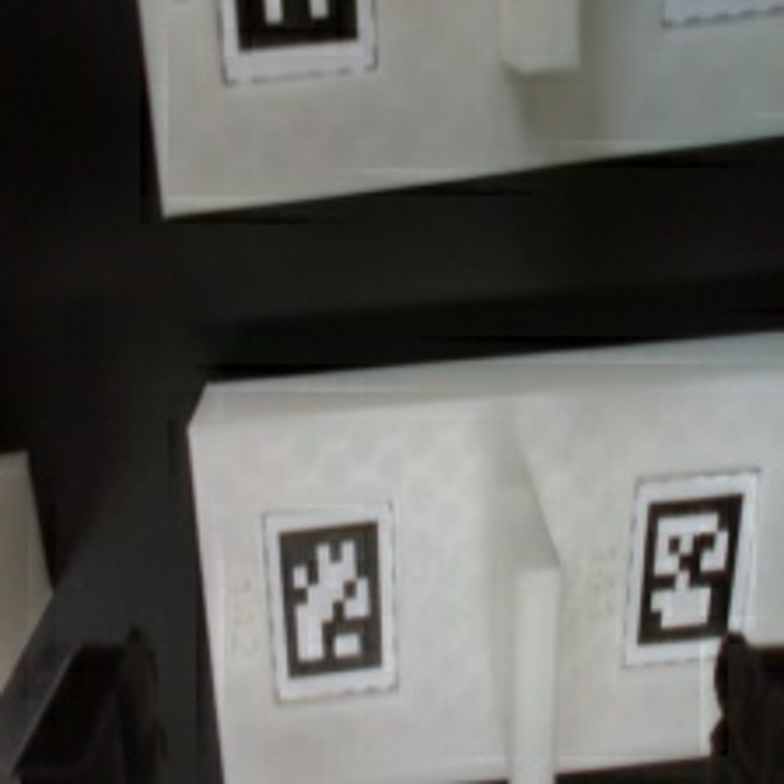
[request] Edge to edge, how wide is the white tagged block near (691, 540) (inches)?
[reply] Looks like 1.0 in.
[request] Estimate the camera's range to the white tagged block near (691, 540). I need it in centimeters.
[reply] Roughly 11.5 cm from the viewpoint.
